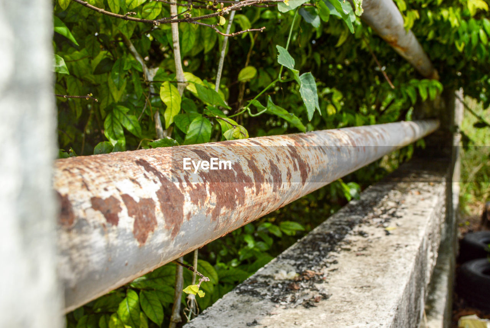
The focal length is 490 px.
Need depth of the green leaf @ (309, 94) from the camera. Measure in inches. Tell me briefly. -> That's 31.7 in.
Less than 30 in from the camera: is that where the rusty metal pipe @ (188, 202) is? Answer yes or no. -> Yes
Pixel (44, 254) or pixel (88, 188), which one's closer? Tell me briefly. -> That would be pixel (44, 254).
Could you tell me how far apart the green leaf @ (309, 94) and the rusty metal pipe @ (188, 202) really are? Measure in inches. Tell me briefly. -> Estimated: 16.0 in.
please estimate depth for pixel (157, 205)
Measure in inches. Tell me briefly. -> Estimated at 17.1 in.
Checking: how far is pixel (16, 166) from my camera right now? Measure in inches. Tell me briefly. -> Around 11.7 in.
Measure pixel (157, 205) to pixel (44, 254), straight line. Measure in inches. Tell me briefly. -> Close to 5.4 in.
